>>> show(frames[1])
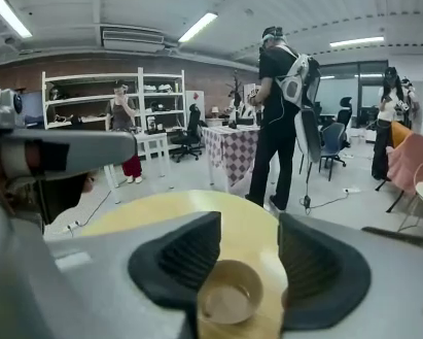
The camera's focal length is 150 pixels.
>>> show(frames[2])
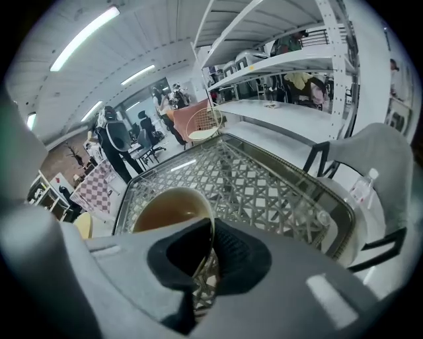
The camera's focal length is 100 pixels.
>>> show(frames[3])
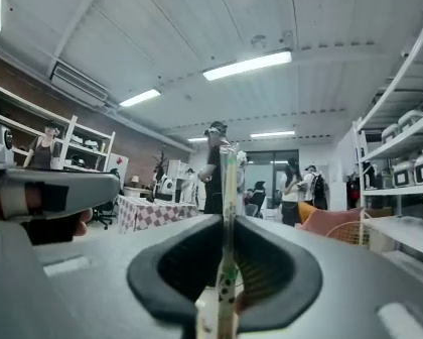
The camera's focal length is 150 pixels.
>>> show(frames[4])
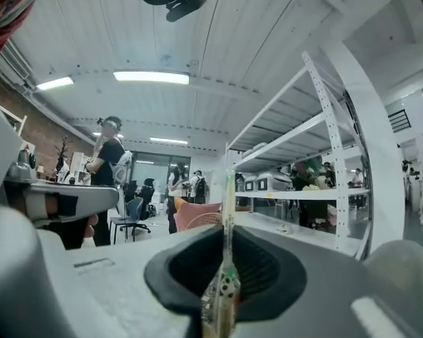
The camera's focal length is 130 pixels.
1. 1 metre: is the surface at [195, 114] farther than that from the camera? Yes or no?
Yes.
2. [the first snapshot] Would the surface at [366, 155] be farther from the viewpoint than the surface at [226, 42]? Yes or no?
No.
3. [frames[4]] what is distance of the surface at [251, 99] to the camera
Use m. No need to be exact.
2.0
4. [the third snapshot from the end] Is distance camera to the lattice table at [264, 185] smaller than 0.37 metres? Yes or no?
Yes.
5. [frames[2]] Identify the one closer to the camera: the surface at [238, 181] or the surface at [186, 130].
surface at [238, 181]
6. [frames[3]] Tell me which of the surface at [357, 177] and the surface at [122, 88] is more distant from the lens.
surface at [357, 177]
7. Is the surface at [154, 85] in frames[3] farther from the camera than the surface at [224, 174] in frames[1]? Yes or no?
Yes.
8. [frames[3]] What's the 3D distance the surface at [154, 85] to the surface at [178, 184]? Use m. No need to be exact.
4.0
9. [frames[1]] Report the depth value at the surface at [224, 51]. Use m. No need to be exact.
3.9
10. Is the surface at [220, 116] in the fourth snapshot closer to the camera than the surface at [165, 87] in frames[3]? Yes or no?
No.
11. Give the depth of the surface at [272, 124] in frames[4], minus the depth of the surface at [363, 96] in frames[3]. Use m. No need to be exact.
-0.6
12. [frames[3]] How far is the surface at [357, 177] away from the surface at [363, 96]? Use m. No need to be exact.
2.9
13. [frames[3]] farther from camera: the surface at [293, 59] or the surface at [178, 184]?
surface at [178, 184]
